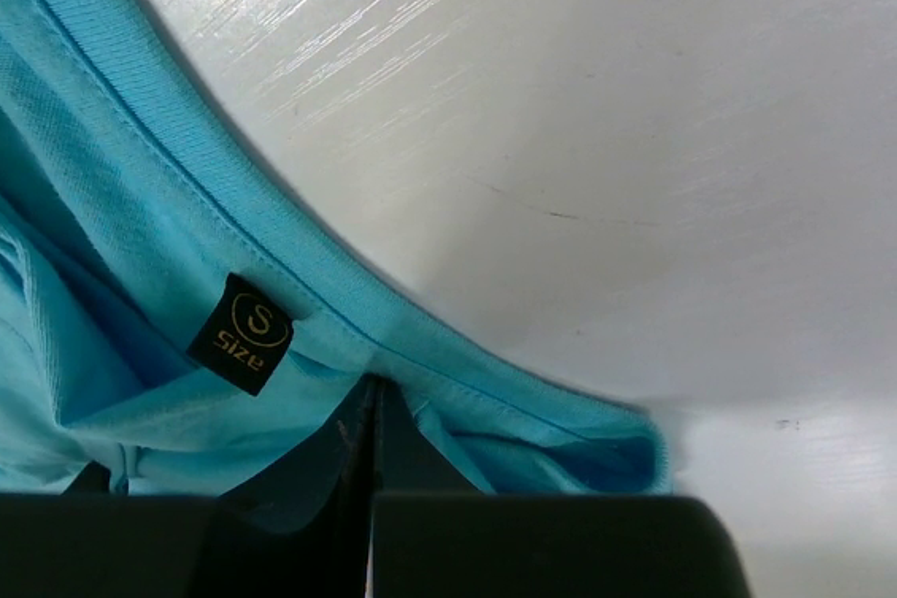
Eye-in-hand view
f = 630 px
Query: 0.04 metres wide hole, the black size label @ <242, 333> pass or not
Result: yes
Query: How far into the scene is the black size label @ <242, 333>, counting from the camera? Use m. Tell me briefly.
Result: Roughly 0.123 metres from the viewpoint.
